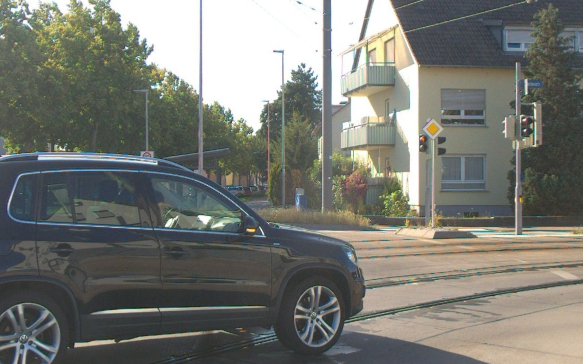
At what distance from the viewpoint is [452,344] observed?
7.81m

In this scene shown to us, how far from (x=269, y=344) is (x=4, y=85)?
38.0 m

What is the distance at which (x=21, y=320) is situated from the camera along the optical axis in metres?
5.72

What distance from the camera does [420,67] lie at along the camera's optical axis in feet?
118

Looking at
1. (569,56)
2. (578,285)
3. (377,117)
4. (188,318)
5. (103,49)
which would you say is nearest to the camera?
(188,318)

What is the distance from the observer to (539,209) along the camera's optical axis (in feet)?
108

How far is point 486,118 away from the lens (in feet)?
121

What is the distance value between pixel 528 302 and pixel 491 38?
2924cm

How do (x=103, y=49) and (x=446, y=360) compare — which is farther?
(x=103, y=49)

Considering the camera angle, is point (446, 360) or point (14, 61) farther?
point (14, 61)

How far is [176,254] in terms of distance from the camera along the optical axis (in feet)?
21.0

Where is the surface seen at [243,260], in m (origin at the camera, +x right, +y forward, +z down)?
(-0.40, 6.71, 0.62)

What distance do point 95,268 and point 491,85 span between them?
107 ft

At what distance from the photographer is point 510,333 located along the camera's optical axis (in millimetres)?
8447

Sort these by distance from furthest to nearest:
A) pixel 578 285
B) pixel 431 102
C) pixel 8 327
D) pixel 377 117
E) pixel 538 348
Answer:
pixel 377 117 → pixel 431 102 → pixel 578 285 → pixel 538 348 → pixel 8 327

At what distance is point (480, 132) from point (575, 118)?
5.20 m

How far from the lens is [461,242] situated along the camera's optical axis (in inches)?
760

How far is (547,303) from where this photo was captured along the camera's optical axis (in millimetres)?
10326

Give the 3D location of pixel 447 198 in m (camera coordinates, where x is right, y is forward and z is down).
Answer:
(6.87, 36.32, 0.71)

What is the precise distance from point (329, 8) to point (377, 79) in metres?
8.07

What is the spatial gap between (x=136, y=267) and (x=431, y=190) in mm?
30784

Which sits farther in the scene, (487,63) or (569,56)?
(487,63)

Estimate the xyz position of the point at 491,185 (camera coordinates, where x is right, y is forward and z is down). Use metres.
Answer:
(8.88, 36.76, 0.14)
